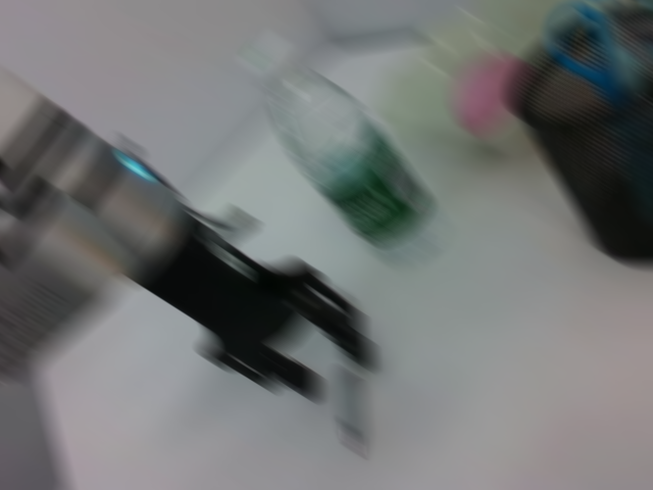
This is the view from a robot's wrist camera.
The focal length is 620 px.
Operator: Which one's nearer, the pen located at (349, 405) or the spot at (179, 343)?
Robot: That would be the pen located at (349, 405).
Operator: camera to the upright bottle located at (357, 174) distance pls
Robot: I'd say 40.5 centimetres.
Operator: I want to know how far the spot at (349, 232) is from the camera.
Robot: Close to 53.6 centimetres.
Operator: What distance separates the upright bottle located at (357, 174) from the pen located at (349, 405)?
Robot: My estimate is 14.8 centimetres.
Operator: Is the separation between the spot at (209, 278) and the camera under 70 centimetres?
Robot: yep
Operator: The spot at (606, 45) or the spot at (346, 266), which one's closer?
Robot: The spot at (606, 45) is nearer.
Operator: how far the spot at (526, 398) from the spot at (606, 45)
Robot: roughly 17.6 centimetres
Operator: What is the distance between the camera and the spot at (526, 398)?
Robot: 31.3 centimetres.
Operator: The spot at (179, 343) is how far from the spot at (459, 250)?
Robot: roughly 29.9 centimetres
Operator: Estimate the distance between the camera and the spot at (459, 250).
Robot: I'd estimate 42.5 centimetres.
